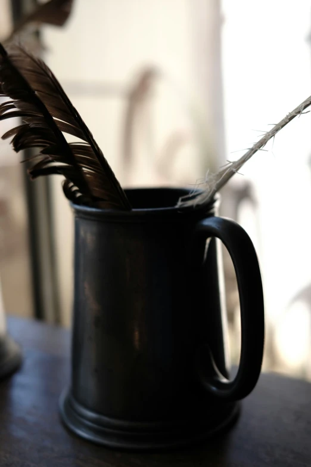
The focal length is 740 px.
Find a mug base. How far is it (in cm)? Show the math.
Location: (142, 430)
Endpoints: (63, 421), (227, 427)
Size in pixels = sqrt((227 - 63)^2 + (427 - 421)^2) = 164 px
Physical size: about 9.2 cm
Depth = focal length * physical size / size in pixels = 740 * 9.2 / 164 = 41.5 cm
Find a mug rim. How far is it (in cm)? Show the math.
Location: (151, 210)
Endpoints: (74, 211), (219, 201)
Size in pixels = sqrt((219 - 74)^2 + (211 - 201)^2) = 145 px
Physical size: about 7.8 cm
Depth = focal length * physical size / size in pixels = 740 * 7.8 / 145 = 39.8 cm
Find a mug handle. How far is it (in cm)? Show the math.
Location: (247, 309)
Endpoints: (231, 220), (242, 397)
Size in pixels = sqrt((242 - 231)^2 + (397 - 220)^2) = 177 px
Physical size: about 9.1 cm
Depth = focal length * physical size / size in pixels = 740 * 9.1 / 177 = 38.0 cm
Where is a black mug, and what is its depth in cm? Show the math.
Location: (158, 322)
Endpoints: (148, 448), (169, 188)
Size in pixels = sqrt((169 - 148)^2 + (448 - 188)^2) = 261 px
Physical size: about 14.2 cm
Depth = focal length * physical size / size in pixels = 740 * 14.2 / 261 = 40.3 cm
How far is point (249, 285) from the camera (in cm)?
37.8
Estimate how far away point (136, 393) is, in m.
0.405
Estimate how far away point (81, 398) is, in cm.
42.7
